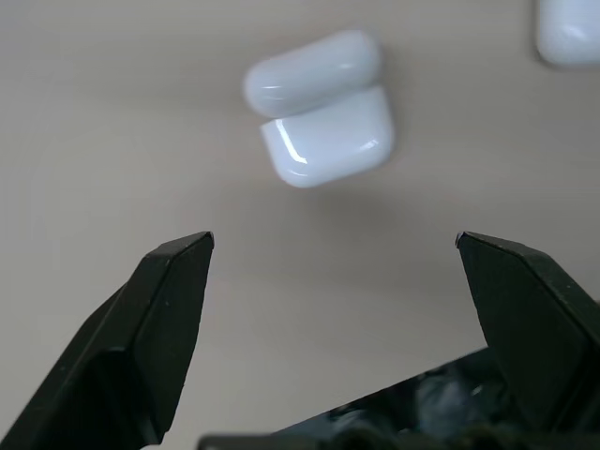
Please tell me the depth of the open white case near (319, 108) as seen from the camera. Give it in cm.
13.1
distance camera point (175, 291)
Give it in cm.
7.3
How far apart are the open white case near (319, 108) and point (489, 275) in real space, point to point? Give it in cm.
8.0
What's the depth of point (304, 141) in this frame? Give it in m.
0.133
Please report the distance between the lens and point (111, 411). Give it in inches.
2.4
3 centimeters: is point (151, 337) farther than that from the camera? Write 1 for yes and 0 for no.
1
